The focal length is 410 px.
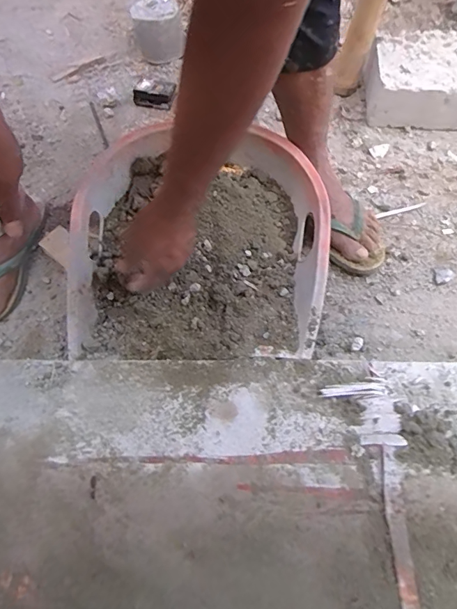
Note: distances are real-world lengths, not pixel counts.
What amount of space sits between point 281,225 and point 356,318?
0.206 meters

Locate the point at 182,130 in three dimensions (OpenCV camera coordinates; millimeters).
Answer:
(-46, -175, 413)

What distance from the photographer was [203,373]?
594 mm

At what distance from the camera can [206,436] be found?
0.551 metres

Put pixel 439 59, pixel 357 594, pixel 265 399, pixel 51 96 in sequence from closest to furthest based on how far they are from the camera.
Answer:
1. pixel 357 594
2. pixel 265 399
3. pixel 439 59
4. pixel 51 96

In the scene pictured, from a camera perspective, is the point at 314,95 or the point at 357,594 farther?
the point at 314,95

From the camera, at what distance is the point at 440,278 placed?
28.06 inches

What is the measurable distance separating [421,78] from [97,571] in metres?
1.019

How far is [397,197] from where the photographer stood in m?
0.814

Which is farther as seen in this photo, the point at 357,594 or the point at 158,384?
the point at 158,384

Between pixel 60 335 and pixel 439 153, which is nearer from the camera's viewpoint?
pixel 60 335

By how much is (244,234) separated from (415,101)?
489 millimetres

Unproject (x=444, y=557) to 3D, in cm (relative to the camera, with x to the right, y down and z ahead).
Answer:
(24.2, 28.4, 45.3)

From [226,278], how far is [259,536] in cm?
37.1

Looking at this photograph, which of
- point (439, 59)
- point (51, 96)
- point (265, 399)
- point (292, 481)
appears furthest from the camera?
point (51, 96)

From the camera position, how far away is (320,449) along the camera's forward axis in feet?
1.747

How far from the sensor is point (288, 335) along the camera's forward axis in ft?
2.035

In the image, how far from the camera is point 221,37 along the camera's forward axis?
1.088ft

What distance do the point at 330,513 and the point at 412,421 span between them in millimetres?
158

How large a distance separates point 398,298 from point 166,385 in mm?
412

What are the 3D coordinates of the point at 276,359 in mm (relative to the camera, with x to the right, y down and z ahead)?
(70, 81, 599)

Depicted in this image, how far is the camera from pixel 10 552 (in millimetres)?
494

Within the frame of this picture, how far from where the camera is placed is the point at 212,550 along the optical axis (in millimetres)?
483
